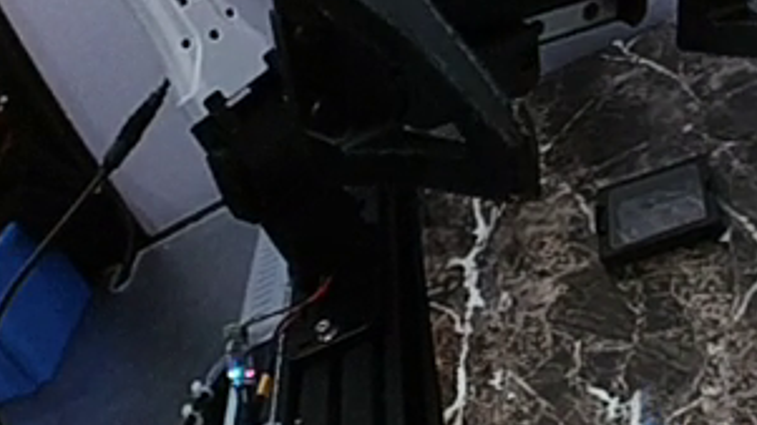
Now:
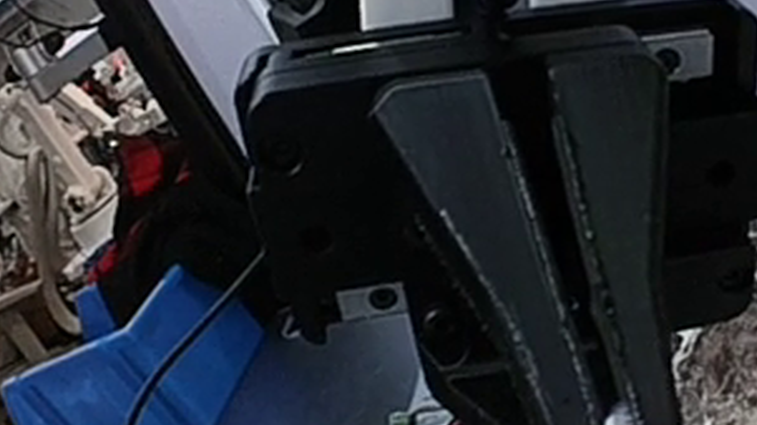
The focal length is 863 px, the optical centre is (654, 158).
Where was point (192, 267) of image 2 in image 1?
[25, 223]
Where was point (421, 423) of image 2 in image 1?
[252, 334]
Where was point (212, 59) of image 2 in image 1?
[41, 26]
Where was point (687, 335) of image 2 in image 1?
[481, 233]
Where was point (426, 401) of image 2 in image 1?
[253, 316]
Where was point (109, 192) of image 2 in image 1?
out of view
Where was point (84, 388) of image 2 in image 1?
out of view
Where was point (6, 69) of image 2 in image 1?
out of view
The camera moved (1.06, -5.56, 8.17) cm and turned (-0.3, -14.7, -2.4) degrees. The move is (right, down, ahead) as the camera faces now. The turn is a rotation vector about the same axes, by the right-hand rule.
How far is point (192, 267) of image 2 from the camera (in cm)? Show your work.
Same point in image 1: (25, 223)
Lens distortion: too large to triangulate
Depth ≈ 64.4 cm
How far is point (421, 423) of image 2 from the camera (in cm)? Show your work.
Same point in image 1: (252, 334)
Lens distortion: too large to triangulate
Depth ≈ 49.9 cm
